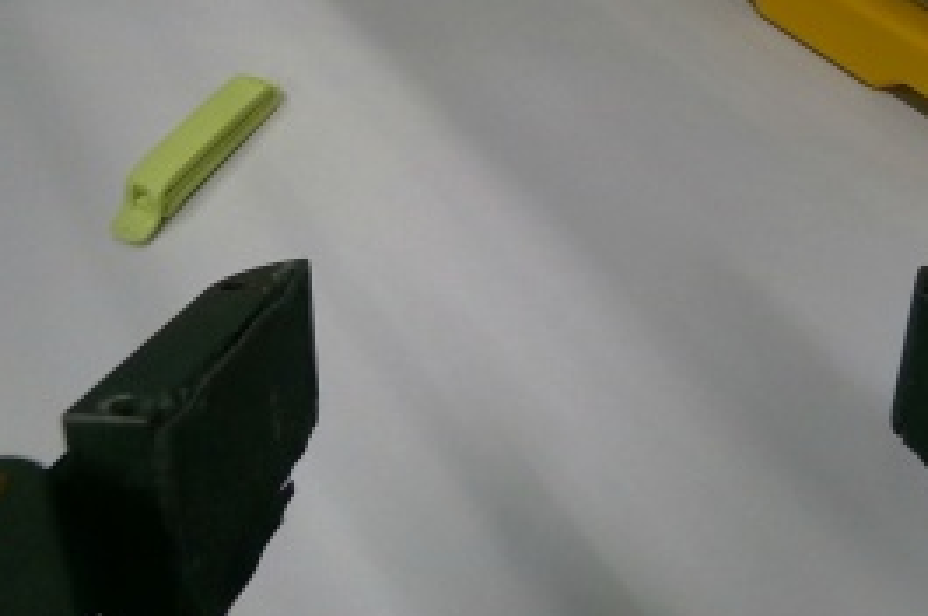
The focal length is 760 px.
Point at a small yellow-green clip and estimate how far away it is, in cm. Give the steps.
Location: (201, 145)
Edge pixels: (114, 233), (260, 82)
Apparent size = sqrt((260 - 114)^2 + (233 - 82)^2) = 210 px
True size: about 6.4 cm
Depth = focal length * true size / apparent size = 760 * 6.4 / 210 = 23.2 cm
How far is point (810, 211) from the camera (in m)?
0.215
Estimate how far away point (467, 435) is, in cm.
17.9
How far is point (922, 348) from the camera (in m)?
0.093
